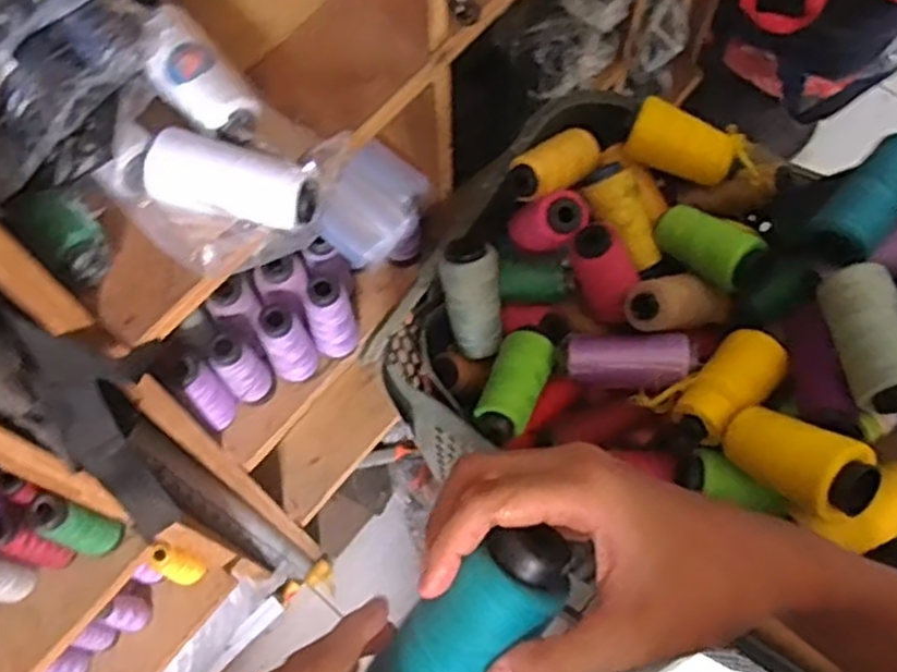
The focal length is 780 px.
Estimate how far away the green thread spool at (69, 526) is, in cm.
69.8
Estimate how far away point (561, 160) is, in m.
0.732
